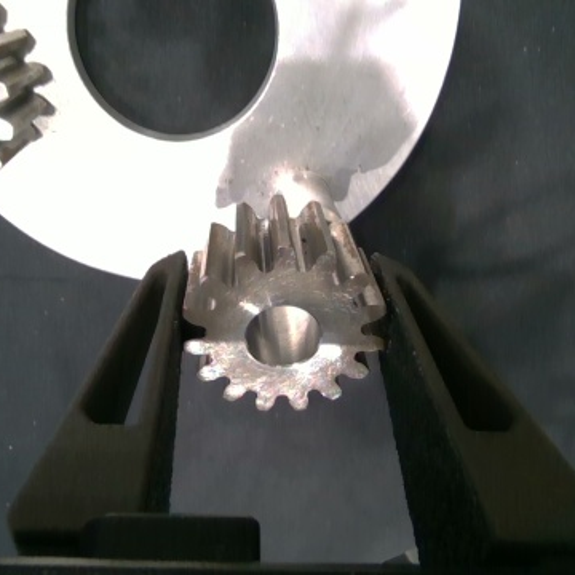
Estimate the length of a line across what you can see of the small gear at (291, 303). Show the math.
True span ≈ 3.9 cm
Edge pixels: (186, 303), (384, 303)
Apparent span = 384 − 186 = 198 px
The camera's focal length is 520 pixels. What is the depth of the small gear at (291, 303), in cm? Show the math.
Depth = focal length × true span / apparent span = 520 × 3.9 / 198 = 10.2 cm
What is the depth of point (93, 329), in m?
0.177
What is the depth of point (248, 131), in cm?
14.1
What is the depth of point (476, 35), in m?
0.134
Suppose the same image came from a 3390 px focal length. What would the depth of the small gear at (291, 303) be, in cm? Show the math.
Depth = focal length × true span / apparent span = 3390 × 3.9 / 198 = 66.8 cm
